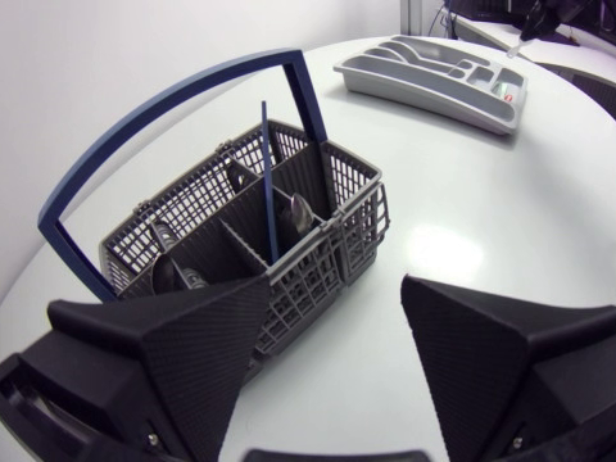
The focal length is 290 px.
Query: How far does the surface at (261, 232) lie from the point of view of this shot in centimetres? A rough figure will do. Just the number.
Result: 26
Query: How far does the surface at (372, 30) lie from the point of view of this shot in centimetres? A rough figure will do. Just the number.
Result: 96
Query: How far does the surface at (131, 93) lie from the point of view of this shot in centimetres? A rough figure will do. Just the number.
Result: 49
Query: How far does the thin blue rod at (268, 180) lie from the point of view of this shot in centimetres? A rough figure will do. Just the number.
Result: 23
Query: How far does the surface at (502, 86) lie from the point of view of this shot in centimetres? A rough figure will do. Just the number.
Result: 48
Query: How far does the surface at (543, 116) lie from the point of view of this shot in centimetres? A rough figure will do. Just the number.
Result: 40
